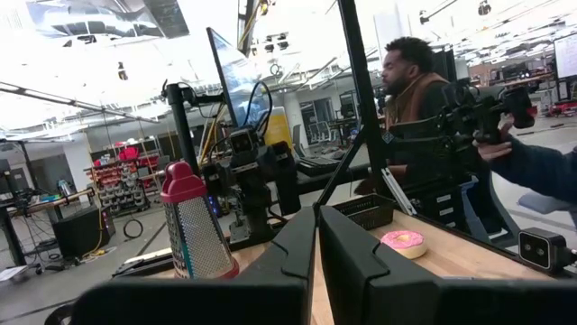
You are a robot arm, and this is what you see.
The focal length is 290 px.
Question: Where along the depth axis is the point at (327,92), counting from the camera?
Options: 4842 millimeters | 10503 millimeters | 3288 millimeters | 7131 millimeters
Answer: 4842 millimeters

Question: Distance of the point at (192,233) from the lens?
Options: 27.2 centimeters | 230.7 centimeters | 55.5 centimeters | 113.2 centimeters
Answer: 55.5 centimeters

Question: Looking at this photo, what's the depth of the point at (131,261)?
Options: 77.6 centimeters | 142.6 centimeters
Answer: 77.6 centimeters

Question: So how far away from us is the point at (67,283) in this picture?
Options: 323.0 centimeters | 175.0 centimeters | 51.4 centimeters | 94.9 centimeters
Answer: 323.0 centimeters

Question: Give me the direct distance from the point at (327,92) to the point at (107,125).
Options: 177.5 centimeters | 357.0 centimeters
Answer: 357.0 centimeters

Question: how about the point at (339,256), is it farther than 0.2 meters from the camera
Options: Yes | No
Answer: No

